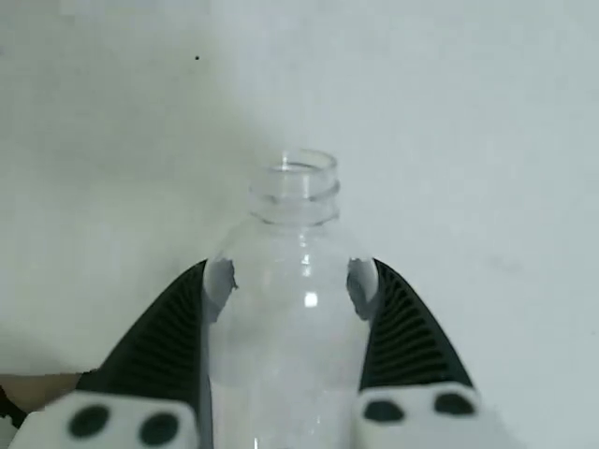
How far away does the point at 47,396 sit from the point where this was shot in cm? Reply in plain English. -> Maybe 19.5cm.
Depth reading at the point at 282,31 in cm? Reply in plain English. -> Depth: 13.5cm.
how far is the point at 436,274 from the point at 96,140 in real life
(in cm) Reply in plain English. -> Just about 13.9cm.
